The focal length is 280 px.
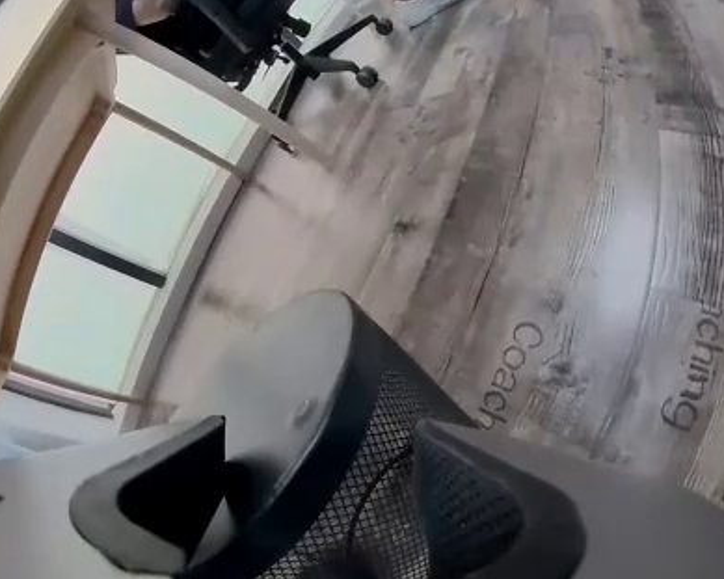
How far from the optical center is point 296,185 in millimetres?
843

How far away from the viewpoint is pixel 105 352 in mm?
1173

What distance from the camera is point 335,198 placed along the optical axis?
2.217ft

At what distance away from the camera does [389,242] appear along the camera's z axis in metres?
0.52

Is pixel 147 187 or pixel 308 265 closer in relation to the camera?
pixel 308 265

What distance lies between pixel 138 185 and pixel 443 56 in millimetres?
1462

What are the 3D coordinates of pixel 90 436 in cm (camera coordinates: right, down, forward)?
(-143.8, 81.9, 100.1)

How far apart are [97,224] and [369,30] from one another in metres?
1.64

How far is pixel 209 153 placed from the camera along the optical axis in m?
1.04

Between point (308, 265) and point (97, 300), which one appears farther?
point (97, 300)

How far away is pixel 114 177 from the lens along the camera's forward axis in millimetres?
1030

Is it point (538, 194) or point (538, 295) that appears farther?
point (538, 194)

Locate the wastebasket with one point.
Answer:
(319, 453)

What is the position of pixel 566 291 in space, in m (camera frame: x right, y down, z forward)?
(0.249, 0.003, 0.310)

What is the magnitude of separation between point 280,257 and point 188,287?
728mm

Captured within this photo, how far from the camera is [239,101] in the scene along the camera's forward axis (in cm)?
55.0

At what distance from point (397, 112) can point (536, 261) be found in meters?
0.53

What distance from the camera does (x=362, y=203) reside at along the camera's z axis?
1.982ft
